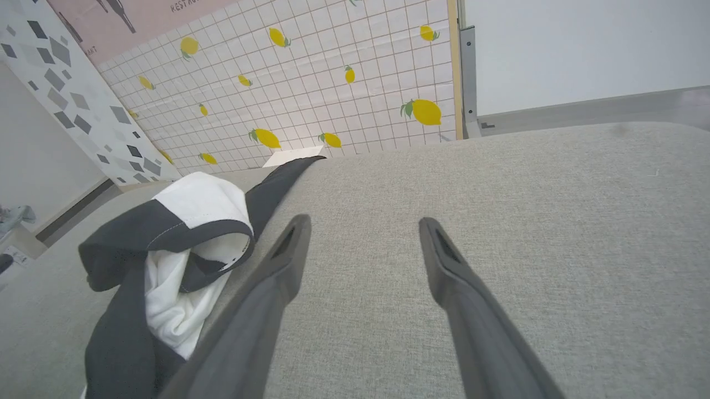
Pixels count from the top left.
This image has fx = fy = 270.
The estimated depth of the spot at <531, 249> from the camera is 0.21 metres.
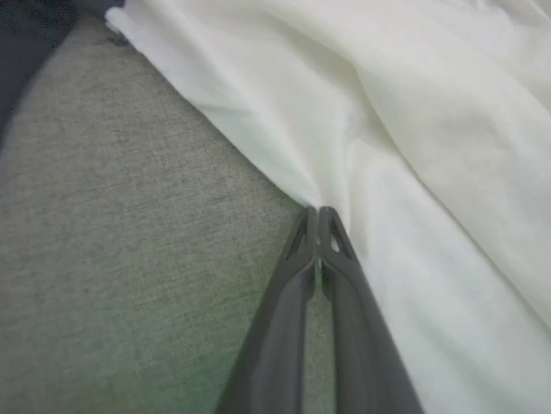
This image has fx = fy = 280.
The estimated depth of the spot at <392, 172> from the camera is 0.12 metres.
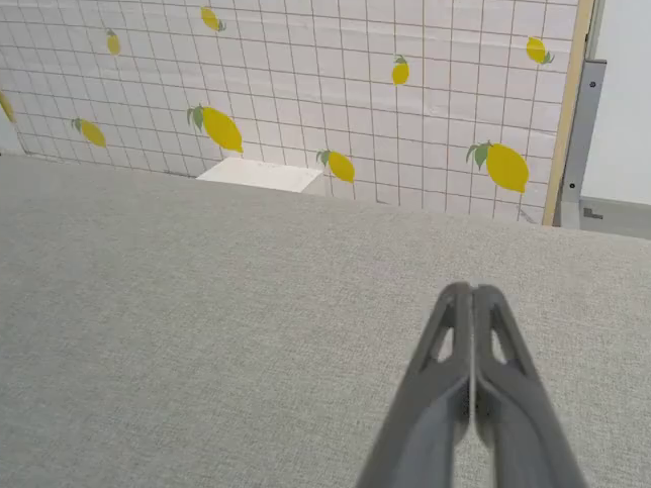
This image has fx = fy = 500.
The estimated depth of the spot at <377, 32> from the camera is 0.82 metres.
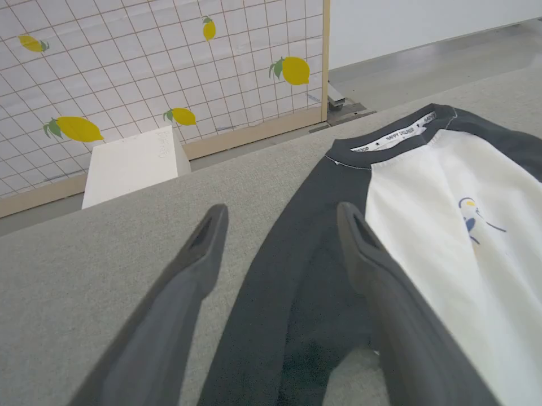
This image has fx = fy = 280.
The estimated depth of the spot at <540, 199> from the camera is 0.21 metres.
